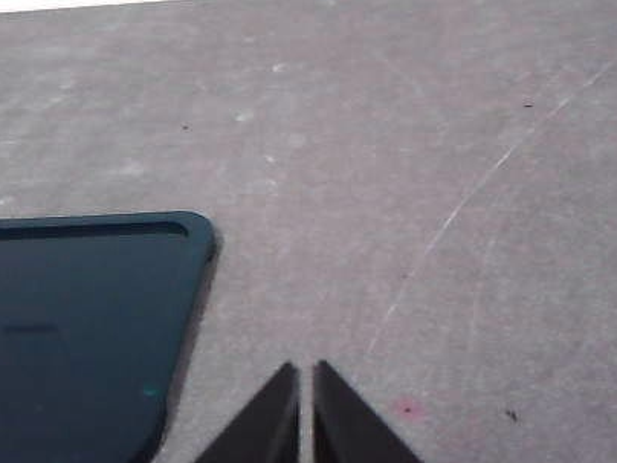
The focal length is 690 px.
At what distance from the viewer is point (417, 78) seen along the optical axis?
50.0cm

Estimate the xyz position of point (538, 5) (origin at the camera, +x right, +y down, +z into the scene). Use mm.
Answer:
(200, -197, 601)

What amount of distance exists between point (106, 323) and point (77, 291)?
1.16 inches

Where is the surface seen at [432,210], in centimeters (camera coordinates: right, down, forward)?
(6.6, -1.1, 36.4)

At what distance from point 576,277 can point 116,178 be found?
0.867 feet

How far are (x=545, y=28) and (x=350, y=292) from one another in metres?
0.352

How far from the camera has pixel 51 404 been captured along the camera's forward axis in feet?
0.890

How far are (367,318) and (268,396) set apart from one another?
19.7 cm

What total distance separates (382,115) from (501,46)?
0.143 metres

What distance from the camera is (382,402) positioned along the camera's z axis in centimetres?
26.5

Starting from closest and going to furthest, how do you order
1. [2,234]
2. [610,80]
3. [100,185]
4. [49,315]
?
[49,315] < [2,234] < [100,185] < [610,80]

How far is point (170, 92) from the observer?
0.517m

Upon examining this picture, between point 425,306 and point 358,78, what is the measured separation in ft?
0.825

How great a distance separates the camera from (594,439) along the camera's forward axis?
24.4 centimetres

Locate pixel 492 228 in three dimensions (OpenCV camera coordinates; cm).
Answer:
(9.2, -0.2, 34.7)

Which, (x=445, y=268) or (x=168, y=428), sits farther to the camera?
(x=445, y=268)

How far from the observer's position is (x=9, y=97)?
0.535 m

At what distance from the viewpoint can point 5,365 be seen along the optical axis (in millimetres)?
289

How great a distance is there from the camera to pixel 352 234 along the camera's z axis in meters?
0.353

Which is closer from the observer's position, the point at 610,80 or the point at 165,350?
the point at 165,350

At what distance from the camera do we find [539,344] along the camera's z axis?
0.281m

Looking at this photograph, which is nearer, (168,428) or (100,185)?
(168,428)

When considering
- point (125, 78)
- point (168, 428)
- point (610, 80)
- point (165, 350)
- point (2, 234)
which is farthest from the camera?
point (125, 78)
